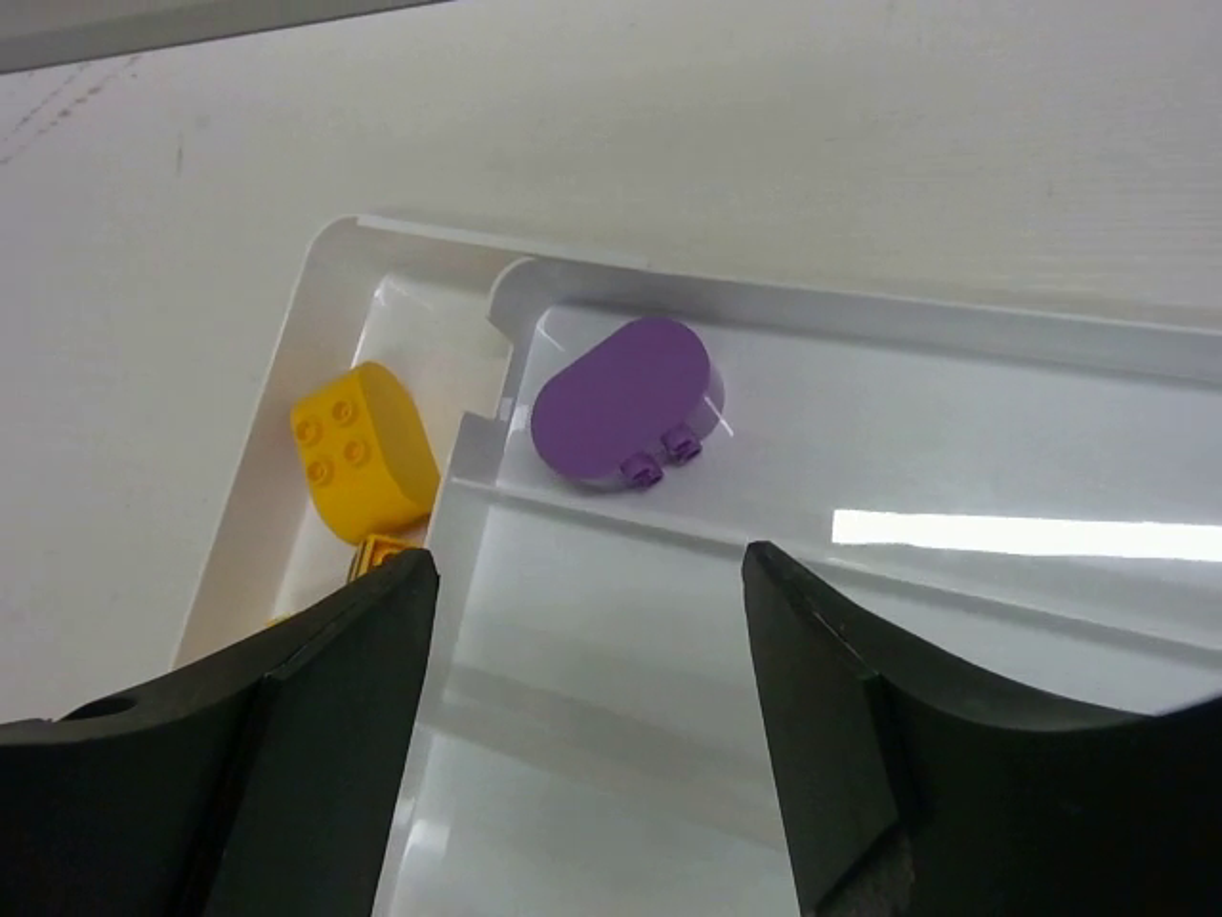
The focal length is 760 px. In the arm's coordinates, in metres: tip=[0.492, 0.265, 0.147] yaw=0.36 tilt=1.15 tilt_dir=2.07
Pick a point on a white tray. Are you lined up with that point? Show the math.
White tray: pixel (587, 778)
Spot straight below the gripper: (701, 602)
Offset right in the picture ≈ -0.042 m
Offset up in the picture ≈ -0.057 m
Picture right, in the arm's axes = (cos(yaw), sin(yaw)) = (cos(0.36), sin(0.36)) = (0.936, 0.352)
Picture up, in the arm's axes = (-sin(yaw), cos(yaw)) = (-0.352, 0.936)
Move = offset right * picture right + offset up * picture up = -0.042 * (0.936, 0.352) + (-0.057) * (-0.352, 0.936) = (-0.019, -0.068) m
New position = tip + move = (0.492, 0.265) + (-0.019, -0.068) = (0.473, 0.197) m
Length of the move = sqrt((-0.019)^2 + (-0.068)^2) = 0.071 m
Lined up (within 0.02 m)? 0.071 >= 0.02, so no
